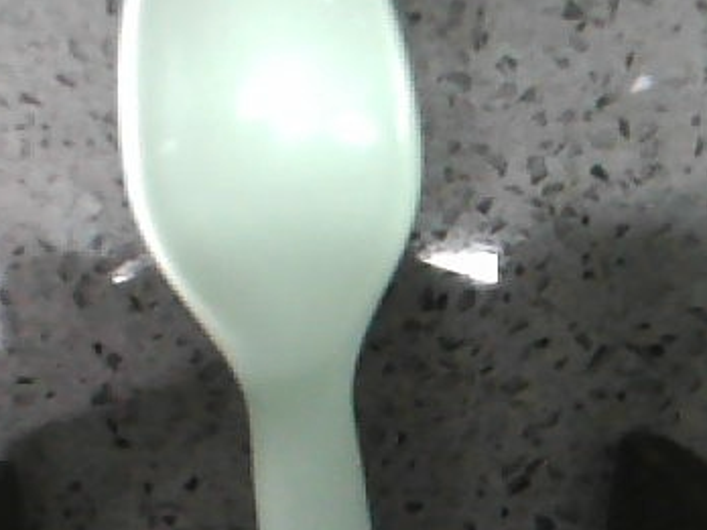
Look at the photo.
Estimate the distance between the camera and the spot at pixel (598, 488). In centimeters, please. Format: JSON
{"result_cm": 12.1}
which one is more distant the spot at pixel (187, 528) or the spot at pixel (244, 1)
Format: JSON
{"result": "spot at pixel (187, 528)"}
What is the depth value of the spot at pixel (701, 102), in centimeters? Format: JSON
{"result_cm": 11.9}
